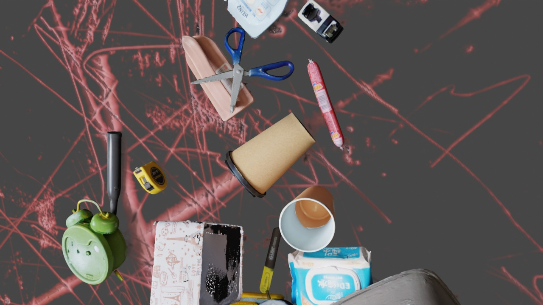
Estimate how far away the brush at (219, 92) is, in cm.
62.5
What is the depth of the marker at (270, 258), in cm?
68.0
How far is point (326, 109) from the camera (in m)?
0.61
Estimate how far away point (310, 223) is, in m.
0.56
